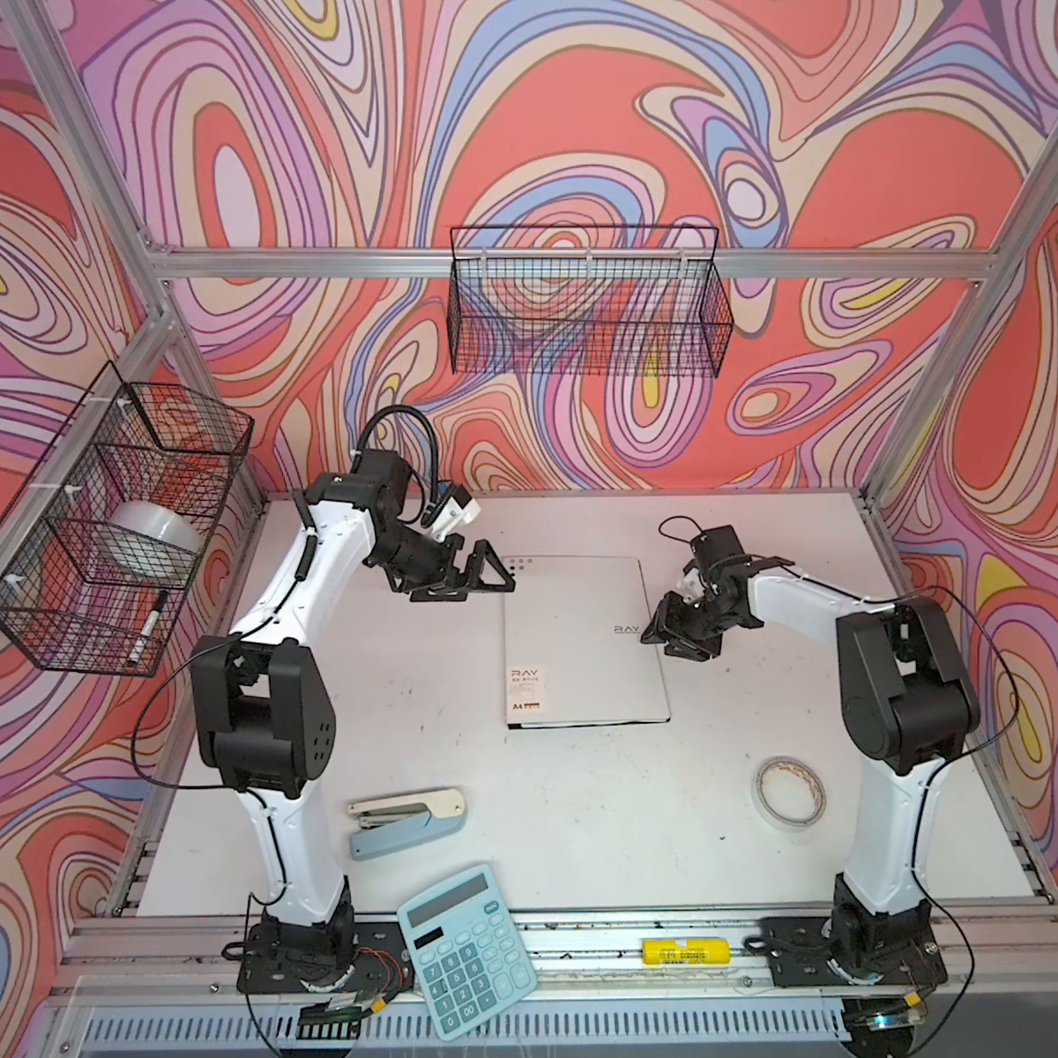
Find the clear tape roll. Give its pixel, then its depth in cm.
(763, 809), 84.6 cm
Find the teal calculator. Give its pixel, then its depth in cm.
(470, 960), 72.6 cm
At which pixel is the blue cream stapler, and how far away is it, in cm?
(399, 823), 81.9 cm
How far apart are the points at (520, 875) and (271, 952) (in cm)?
28.7
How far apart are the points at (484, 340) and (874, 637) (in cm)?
74.5
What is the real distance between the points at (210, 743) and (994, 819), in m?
0.955
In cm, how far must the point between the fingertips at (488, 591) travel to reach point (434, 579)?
10.5
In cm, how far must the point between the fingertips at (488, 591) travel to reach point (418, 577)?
11.5
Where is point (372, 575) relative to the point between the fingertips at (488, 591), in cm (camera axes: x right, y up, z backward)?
-11.7, 2.5, 14.1
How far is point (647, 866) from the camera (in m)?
0.817
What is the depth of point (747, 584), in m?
0.755
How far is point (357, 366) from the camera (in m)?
1.073
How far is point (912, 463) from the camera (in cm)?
117.9
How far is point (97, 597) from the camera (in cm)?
76.8
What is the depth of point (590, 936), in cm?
77.5
